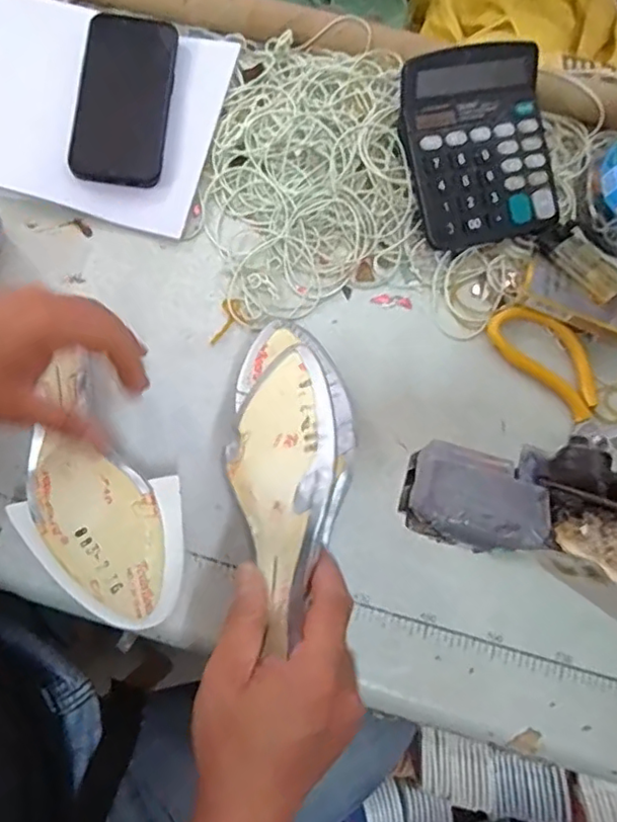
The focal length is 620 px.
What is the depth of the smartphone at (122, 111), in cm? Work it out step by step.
Edge pixels: (134, 16), (111, 185)
True size parallel to the image plane ≈ 14.2 cm
Size in pixels = √((134 − 111)² + (185 − 16)²) = 171 px
Distance = focal length × true size ÷ size in pixels = 620 × 14.2 ÷ 171 = 51.5 cm
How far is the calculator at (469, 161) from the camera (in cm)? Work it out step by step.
Edge pixels: (459, 46), (485, 245)
True size parallel to the image plane ≈ 15.7 cm
Size in pixels = √((485 − 459)² + (245 − 46)²) = 201 px
Distance = focal length × true size ÷ size in pixels = 620 × 15.7 ÷ 201 = 48.4 cm
